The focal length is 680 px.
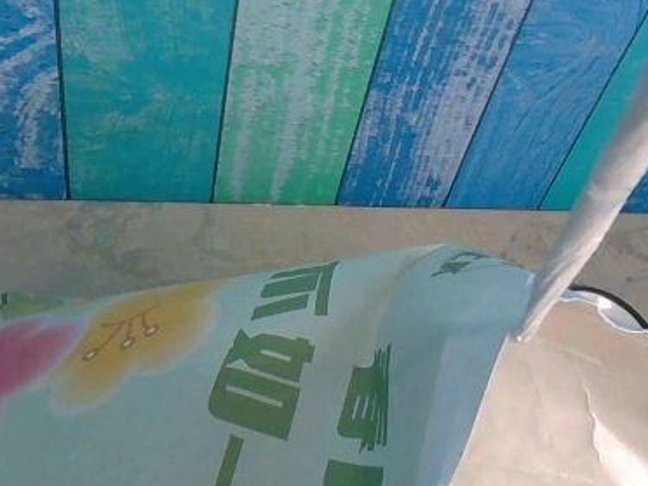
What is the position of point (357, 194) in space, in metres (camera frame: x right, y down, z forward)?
(0.028, -0.038, 0.541)

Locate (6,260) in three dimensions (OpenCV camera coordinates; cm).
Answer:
(-18.5, 1.1, 42.2)

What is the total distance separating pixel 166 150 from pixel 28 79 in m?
0.091

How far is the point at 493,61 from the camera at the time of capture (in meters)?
0.479

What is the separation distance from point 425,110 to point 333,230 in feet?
0.361

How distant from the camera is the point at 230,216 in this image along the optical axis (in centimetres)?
48.7

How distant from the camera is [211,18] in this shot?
1.379ft

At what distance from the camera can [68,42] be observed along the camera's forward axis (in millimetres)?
415

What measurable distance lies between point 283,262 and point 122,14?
175mm

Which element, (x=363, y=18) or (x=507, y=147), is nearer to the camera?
(x=363, y=18)

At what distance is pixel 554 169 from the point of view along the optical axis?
568mm

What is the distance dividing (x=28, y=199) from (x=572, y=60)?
1.286 feet

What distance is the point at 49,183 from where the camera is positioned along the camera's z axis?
477 millimetres

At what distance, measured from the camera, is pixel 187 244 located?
461 mm

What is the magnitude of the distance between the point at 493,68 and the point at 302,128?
0.467 ft

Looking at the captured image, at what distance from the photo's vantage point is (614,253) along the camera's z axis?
55.7 centimetres

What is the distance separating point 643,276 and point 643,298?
0.096ft

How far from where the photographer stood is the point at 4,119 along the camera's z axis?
43.9 cm

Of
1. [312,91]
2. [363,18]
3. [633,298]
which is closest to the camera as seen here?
[363,18]

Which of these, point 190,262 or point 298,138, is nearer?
point 190,262

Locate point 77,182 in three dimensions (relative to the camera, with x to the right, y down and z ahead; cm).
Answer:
(-16.3, -4.0, 48.1)

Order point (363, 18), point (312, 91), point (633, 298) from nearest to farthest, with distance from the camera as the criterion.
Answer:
point (363, 18)
point (312, 91)
point (633, 298)
